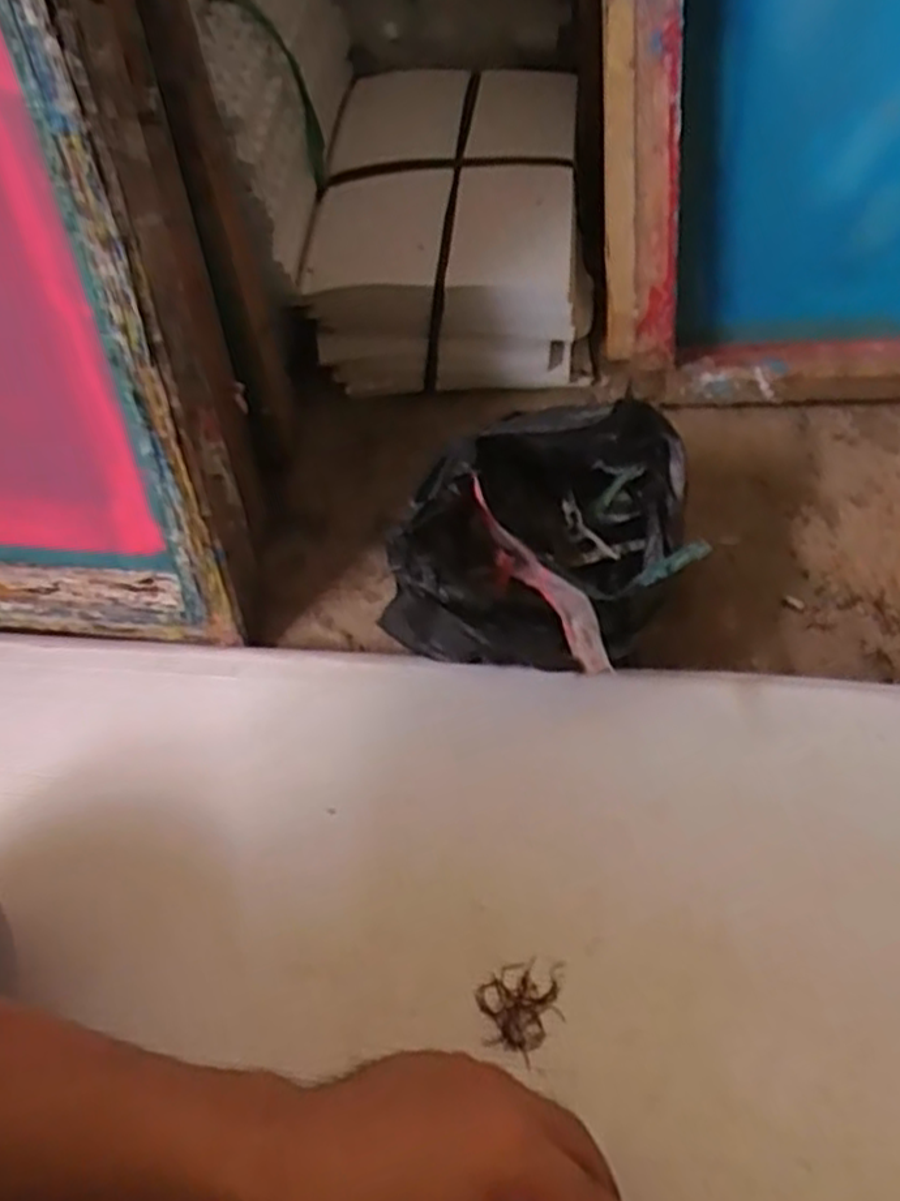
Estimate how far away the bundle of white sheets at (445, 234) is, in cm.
73.9
